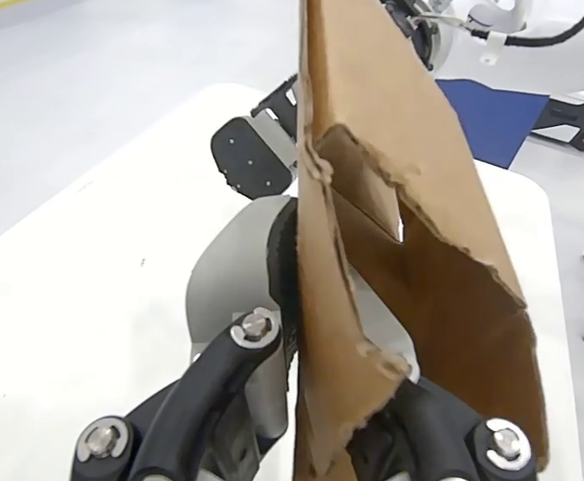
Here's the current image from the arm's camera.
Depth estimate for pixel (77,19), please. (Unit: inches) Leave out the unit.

100.5

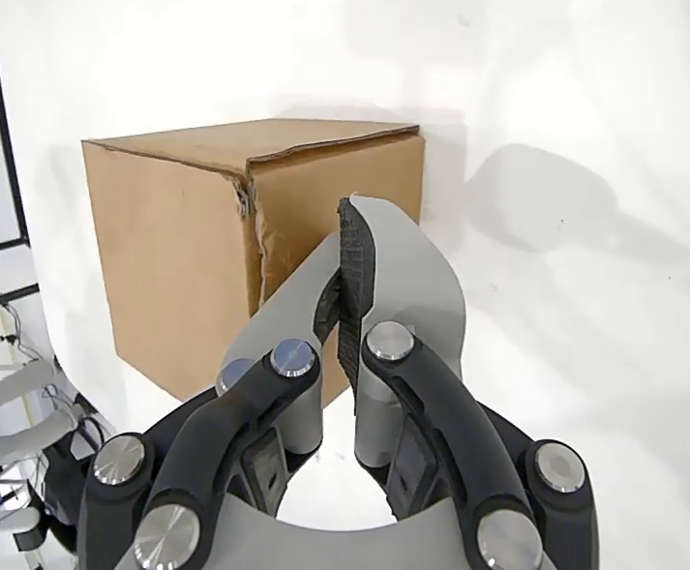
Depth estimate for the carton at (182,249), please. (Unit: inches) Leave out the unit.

4.7

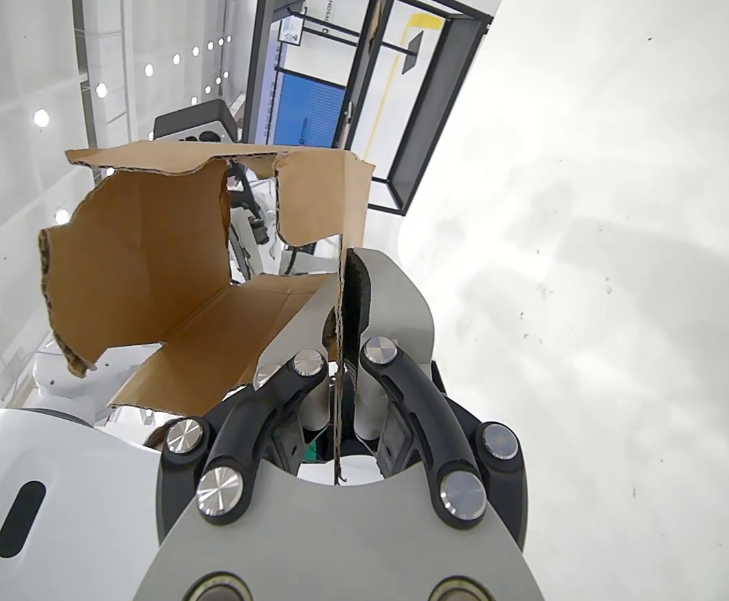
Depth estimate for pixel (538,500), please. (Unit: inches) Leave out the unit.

11.8

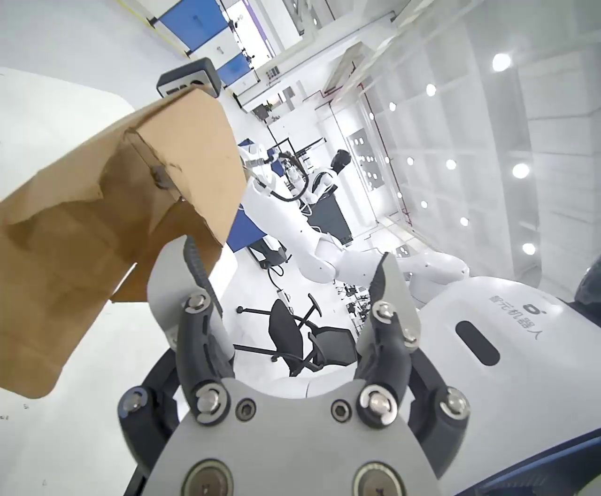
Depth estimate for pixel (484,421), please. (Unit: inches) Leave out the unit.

8.8

